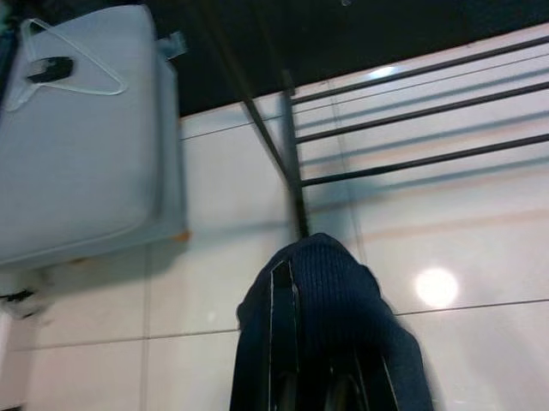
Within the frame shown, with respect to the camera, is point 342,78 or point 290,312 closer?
point 290,312

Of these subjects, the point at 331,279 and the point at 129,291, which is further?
the point at 129,291

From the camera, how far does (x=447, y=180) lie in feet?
2.62

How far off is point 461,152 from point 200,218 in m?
0.67

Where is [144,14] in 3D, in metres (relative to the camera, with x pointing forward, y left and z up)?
(0.782, 0.302, 0.437)

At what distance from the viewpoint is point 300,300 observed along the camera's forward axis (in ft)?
0.26

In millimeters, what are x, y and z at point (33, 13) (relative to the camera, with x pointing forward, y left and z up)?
(1009, 711, 565)

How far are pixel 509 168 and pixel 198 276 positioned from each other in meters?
0.78

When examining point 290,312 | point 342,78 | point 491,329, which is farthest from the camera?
point 342,78

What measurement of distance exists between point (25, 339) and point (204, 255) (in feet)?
1.76

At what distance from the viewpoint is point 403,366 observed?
74mm

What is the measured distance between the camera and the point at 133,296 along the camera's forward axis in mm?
932

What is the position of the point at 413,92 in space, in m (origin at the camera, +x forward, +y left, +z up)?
(0.886, -0.350, 0.291)

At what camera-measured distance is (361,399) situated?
0.07 metres

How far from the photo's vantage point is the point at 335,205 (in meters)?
0.86

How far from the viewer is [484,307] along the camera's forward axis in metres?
0.71

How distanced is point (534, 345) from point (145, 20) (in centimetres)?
105.4

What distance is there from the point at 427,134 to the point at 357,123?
17.2 centimetres

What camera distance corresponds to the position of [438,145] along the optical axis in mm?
826

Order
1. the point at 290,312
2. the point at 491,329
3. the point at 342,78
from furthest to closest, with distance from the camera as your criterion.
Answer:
1. the point at 342,78
2. the point at 491,329
3. the point at 290,312

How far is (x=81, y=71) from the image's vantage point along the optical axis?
2.405 feet

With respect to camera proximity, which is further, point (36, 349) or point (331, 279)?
point (36, 349)

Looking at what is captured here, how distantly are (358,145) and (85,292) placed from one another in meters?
0.85
